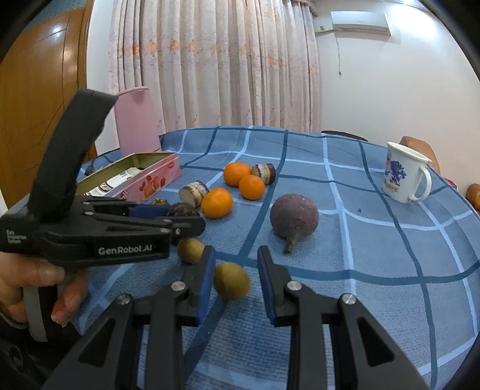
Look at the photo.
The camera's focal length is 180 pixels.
Prompt: If the dark fruit located at 294,214 and the small round yellow-brown fruit located at 230,280 were slid sideways until both sat on one line of sight from the camera, which would block the view of the other, the small round yellow-brown fruit located at 230,280 or the dark fruit located at 294,214?
Response: The small round yellow-brown fruit.

Prompt: Once the picture is rotated 180 degrees, which would have the smaller top-origin y pixel value, the small round yellow-brown fruit located at 230,280 or the dark fruit located at 294,214?
Response: The small round yellow-brown fruit.

Prompt: Suppose the small yellow-green fruit located at 189,249 gets packed so it sits right over the dark fruit located at 294,214. In the photo, does the small yellow-green fruit located at 189,249 move right or left?
Response: Right.

Prompt: From the camera's view, the space between the small yellow-green fruit located at 189,249 and the dark fruit located at 294,214 lies on which side of the small yellow-green fruit located at 189,249, left or right?
Response: Right.

Prompt: Would the dark fruit located at 294,214 need a longer hook than the small round yellow-brown fruit located at 230,280 to pull it in to the camera?
Response: Yes.

Prompt: Suppose the image is rotated 180 degrees. Which of the small round yellow-brown fruit located at 230,280 or the dark fruit located at 294,214 would end up nearer the bottom edge?
Response: The dark fruit.

